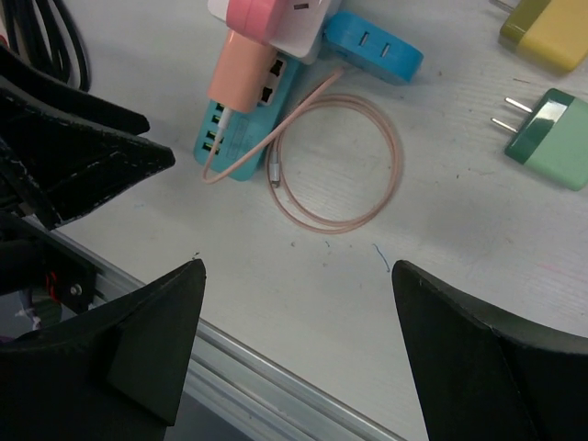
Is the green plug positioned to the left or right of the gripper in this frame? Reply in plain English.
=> Right.
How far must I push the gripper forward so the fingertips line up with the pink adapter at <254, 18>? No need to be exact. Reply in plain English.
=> It's 4 inches.
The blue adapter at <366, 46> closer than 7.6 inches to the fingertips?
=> yes
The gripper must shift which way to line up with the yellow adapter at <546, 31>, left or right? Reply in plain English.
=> Right, I think.
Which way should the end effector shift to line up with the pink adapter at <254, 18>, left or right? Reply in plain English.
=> Left, I think.
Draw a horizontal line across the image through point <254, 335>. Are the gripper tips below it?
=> No.
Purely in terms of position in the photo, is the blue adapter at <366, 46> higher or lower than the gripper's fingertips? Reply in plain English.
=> In the photo, the blue adapter at <366, 46> appears higher than the gripper's fingertips.
